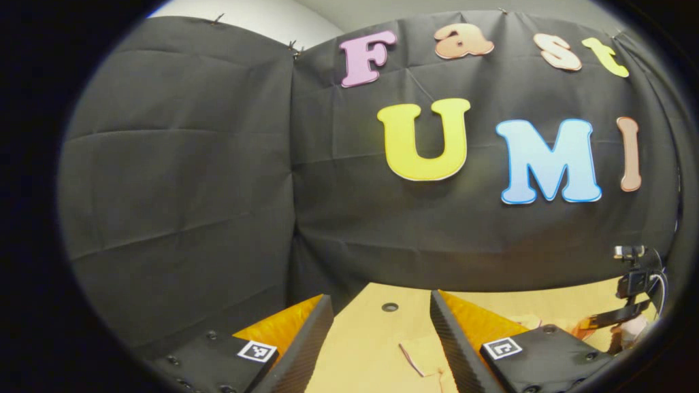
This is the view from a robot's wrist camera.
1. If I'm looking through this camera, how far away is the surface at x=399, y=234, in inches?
33.5 inches.
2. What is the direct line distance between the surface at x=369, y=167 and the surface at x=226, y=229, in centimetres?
70.3 centimetres.
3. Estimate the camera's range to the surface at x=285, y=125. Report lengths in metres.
1.201 metres.
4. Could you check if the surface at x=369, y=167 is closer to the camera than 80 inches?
Yes.
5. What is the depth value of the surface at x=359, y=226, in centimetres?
95.3 centimetres.
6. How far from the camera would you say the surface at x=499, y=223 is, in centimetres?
63.6 centimetres.
